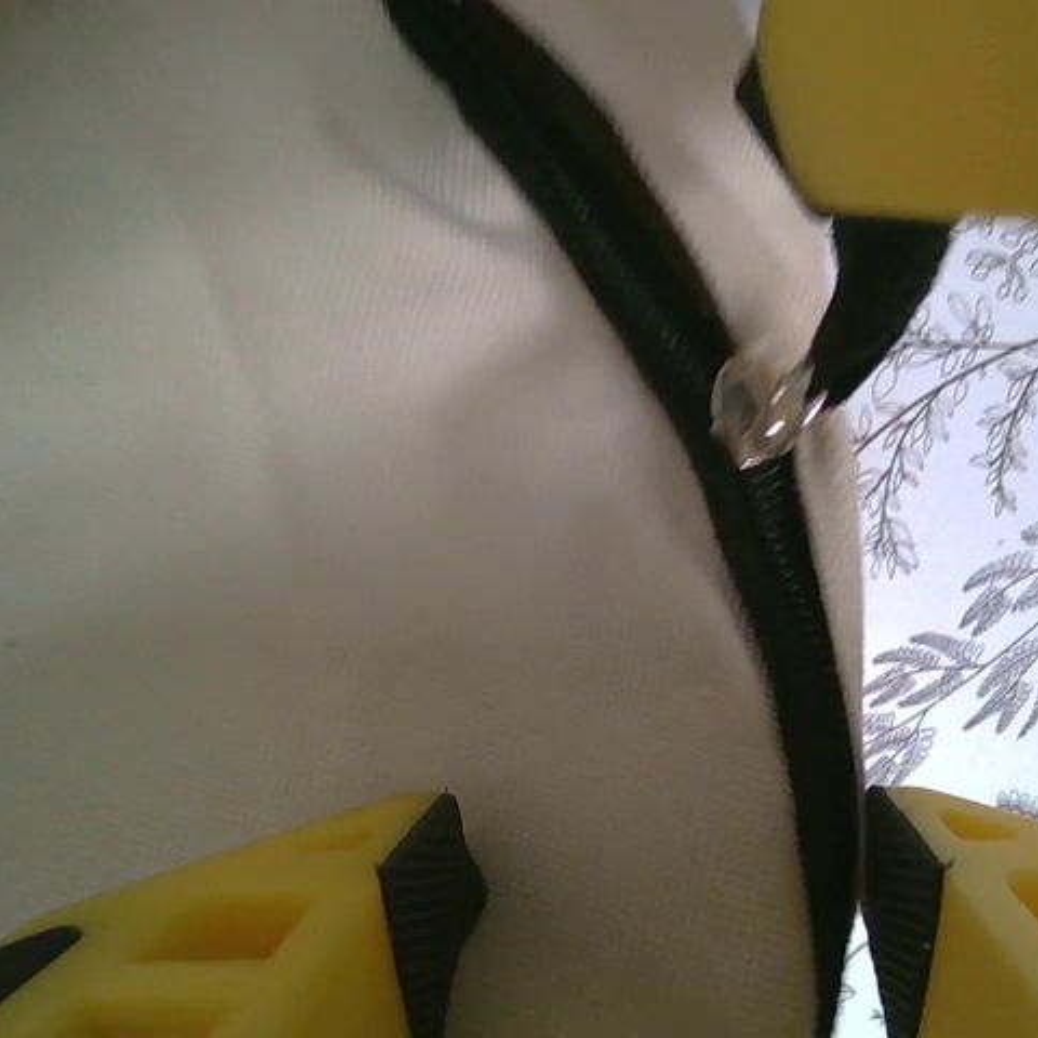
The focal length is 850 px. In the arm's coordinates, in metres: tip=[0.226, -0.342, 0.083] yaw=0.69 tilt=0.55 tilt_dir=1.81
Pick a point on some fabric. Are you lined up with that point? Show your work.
Fabric: at (327, 524)
Spot straight below the gripper: (566, 719)
Error right in the picture ~ -0.040 m
Error up in the picture ~ 0.036 m
Picture right, in the arm's axes = (cos(yaw), sin(yaw)) = (cos(0.69), sin(0.69)) = (0.771, 0.637)
Picture up, in the arm's axes = (-sin(yaw), cos(yaw)) = (-0.637, 0.771)
Move = error right * picture right + error up * picture up = -0.040 * (0.771, 0.637) + 0.036 * (-0.637, 0.771) = (-0.054, 0.002) m
Goal = tip + move = (0.226, -0.342) + (-0.054, 0.002) = (0.172, -0.340) m
Distance to move = sqrt((-0.054)**2 + 0.002**2) = 0.054 m
Lined up (within 0.02 m)? 0.054 >= 0.02, so no
